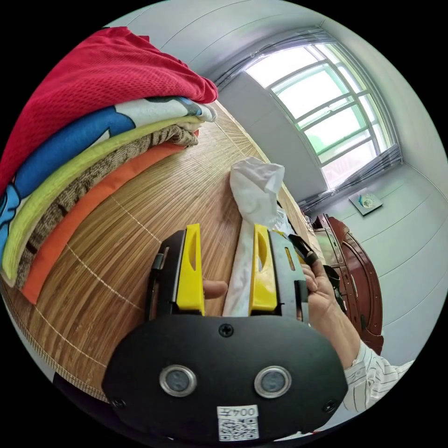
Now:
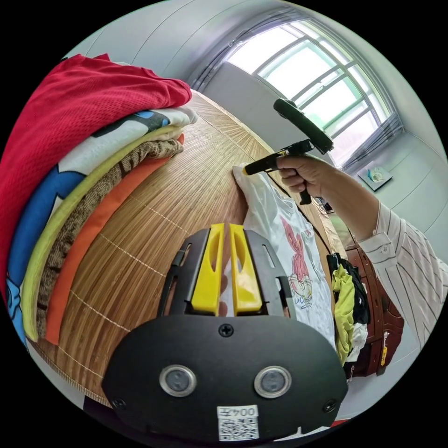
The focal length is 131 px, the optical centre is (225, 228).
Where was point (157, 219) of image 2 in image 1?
[167, 197]
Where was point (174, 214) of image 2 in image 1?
[182, 197]
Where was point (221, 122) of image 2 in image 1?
[229, 128]
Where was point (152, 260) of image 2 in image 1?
[158, 232]
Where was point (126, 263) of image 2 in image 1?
[133, 229]
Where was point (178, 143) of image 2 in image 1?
[195, 136]
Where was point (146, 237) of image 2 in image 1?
[155, 210]
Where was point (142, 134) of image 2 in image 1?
[182, 115]
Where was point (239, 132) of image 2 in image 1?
[243, 141]
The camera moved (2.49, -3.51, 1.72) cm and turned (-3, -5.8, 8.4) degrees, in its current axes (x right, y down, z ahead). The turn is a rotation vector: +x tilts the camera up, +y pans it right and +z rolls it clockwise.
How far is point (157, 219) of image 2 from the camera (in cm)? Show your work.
Same point in image 1: (167, 197)
Lens distortion: too large to triangulate
Depth ~ 19.2 cm
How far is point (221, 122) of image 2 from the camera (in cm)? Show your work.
Same point in image 1: (229, 128)
Lens distortion: too large to triangulate
Depth ~ 73.6 cm
